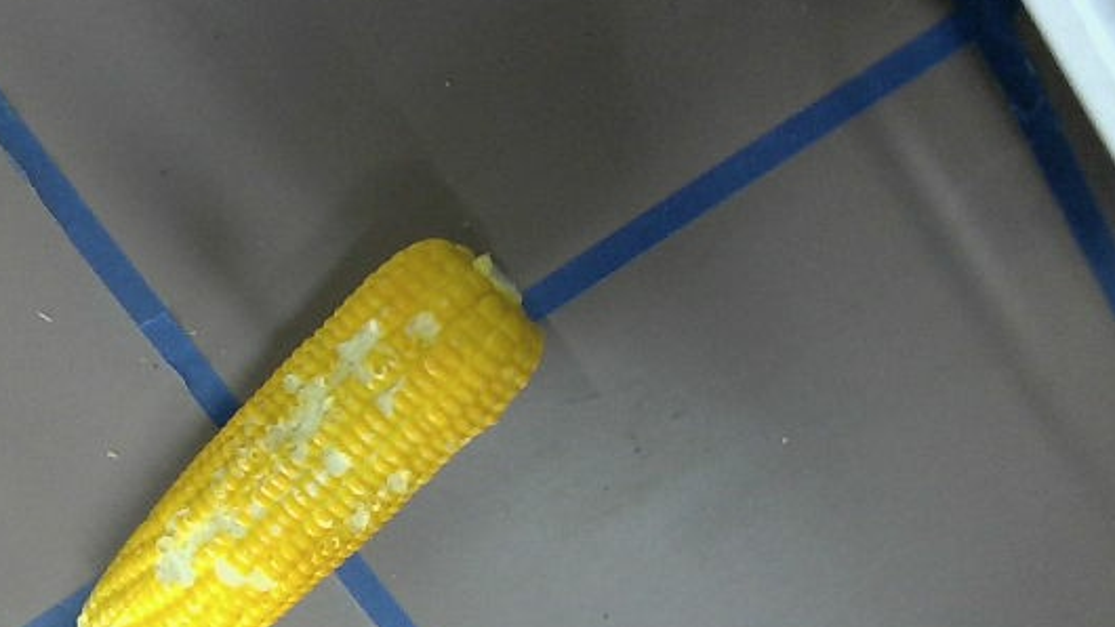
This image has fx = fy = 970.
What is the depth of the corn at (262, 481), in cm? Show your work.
True size ≈ 4.6 cm
Endpoints: (217, 436), (340, 560)
Size in the image = √((340 − 217)² + (560 − 436)²) = 175 px
Depth = focal length × true size / size in the image = 970 × 4.6 / 175 = 25.5 cm
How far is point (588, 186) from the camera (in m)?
0.276
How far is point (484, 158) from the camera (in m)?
0.273
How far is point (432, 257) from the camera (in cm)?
24.5
